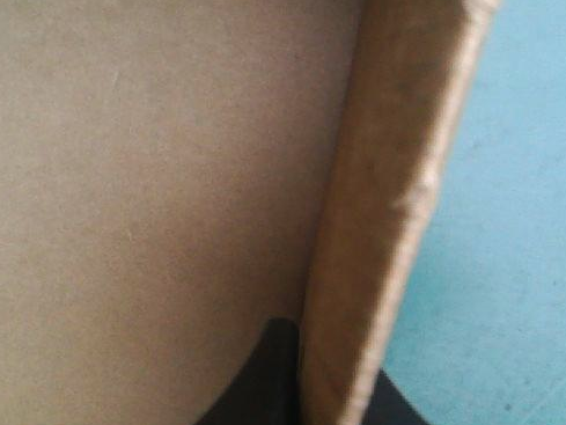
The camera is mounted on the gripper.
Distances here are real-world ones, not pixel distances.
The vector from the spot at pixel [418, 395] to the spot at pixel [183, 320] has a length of 0.068 m.
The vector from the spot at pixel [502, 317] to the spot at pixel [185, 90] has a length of 0.103 m.
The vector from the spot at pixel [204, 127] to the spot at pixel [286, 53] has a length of 0.028 m.
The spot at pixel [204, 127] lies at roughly 0.149 m from the camera.
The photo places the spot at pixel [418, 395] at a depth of 0.156 m.
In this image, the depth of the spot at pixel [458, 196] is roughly 0.148 m.
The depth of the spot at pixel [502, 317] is 0.152 m.
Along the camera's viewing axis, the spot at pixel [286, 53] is 0.146 m out.
